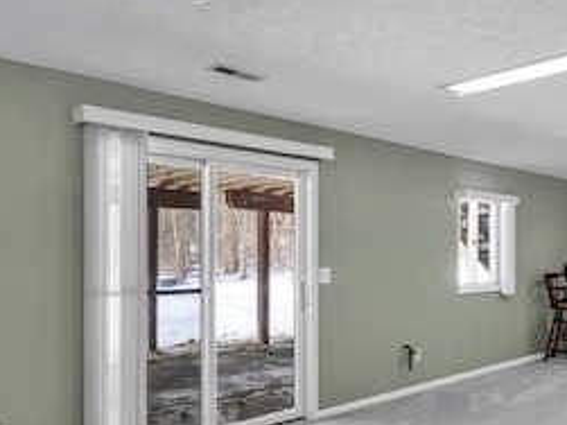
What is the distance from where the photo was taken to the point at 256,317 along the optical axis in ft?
18.6

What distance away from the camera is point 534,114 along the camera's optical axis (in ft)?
15.4

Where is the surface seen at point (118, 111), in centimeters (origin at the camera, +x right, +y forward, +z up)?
(-96, 388, 57)

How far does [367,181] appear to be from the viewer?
5575 mm

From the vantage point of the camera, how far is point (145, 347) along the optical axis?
3831mm

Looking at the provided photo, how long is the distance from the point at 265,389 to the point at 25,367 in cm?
261

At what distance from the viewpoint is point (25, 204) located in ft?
11.7

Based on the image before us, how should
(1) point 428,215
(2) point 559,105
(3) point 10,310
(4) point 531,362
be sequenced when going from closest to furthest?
(3) point 10,310, (2) point 559,105, (1) point 428,215, (4) point 531,362

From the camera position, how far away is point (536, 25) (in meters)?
2.96

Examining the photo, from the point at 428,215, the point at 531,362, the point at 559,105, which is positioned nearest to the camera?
the point at 559,105

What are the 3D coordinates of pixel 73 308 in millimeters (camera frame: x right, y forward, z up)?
(-1207, 3707, -572)

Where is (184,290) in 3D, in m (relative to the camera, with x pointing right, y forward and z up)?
(-0.68, 4.42, -0.56)

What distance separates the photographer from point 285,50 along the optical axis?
11.1 ft

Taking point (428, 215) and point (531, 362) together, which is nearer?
point (428, 215)

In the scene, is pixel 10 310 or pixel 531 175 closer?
pixel 10 310

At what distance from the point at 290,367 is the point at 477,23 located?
4.29 m

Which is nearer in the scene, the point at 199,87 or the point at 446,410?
the point at 199,87

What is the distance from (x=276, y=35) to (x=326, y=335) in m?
2.70

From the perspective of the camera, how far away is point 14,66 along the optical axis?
3.63 meters

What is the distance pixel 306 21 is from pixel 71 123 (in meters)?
1.61

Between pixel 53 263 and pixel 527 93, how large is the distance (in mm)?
3109

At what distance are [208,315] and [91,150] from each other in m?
1.35

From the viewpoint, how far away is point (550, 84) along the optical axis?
3.91 meters
